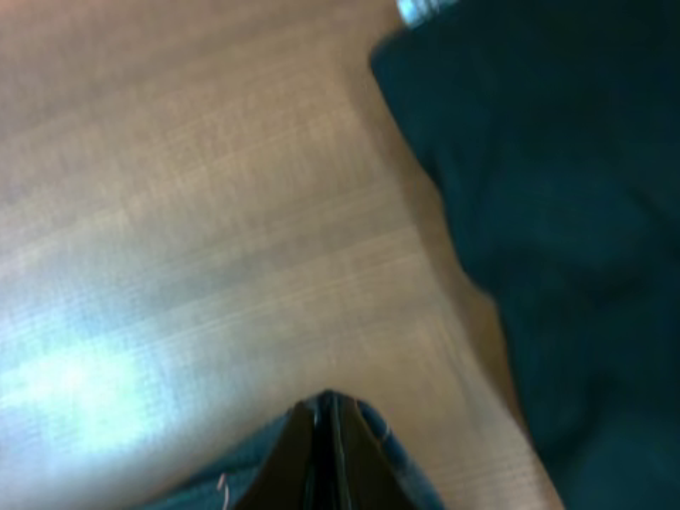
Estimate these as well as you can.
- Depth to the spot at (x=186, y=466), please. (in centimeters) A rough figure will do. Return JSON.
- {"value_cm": 23}
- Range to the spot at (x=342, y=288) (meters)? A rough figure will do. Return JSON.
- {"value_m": 0.23}
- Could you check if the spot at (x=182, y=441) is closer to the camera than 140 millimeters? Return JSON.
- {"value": false}
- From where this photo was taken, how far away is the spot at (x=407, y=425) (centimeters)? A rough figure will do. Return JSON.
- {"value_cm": 22}
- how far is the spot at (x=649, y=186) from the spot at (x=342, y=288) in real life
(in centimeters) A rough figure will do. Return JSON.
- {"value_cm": 15}
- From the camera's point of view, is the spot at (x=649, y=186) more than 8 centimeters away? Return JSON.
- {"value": true}
